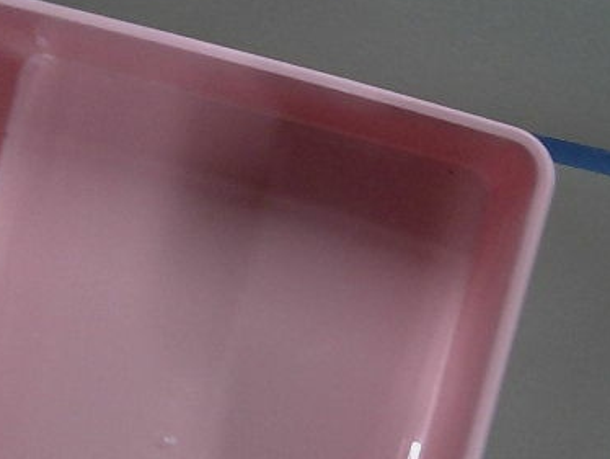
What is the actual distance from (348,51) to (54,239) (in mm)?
161

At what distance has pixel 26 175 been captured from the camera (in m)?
0.357

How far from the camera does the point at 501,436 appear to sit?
0.330m

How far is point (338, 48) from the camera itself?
33.3 cm

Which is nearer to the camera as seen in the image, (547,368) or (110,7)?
(547,368)

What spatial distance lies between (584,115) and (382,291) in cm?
11.6

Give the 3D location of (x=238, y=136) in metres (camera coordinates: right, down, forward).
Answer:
(-0.030, -0.042, 0.340)

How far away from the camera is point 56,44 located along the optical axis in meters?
0.325

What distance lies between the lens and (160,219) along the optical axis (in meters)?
0.349

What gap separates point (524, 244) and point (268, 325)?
14.8 cm

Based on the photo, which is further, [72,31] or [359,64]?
[359,64]

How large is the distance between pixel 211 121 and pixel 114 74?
1.97 inches

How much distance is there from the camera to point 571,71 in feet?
1.036

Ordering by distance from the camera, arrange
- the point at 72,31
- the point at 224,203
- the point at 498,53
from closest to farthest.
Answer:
the point at 72,31 → the point at 498,53 → the point at 224,203

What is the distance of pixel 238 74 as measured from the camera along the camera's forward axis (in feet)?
0.858

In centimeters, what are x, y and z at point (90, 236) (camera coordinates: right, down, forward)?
(-9.9, 0.3, 35.5)

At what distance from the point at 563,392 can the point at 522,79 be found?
0.136 m

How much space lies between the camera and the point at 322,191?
1.099ft

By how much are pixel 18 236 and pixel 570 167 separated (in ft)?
0.828

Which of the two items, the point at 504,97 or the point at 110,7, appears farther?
the point at 110,7

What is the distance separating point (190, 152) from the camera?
0.344 m

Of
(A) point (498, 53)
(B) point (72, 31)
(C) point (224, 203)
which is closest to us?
(B) point (72, 31)

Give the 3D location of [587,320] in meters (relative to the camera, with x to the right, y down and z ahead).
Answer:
(0.121, 0.039, 0.321)
